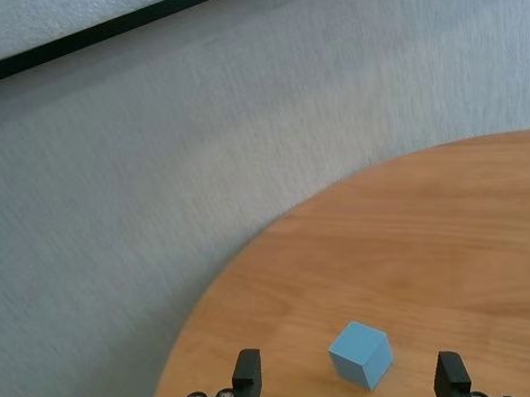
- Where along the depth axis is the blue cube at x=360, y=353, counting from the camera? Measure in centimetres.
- around 29.7 centimetres
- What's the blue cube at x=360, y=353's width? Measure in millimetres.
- around 43 millimetres
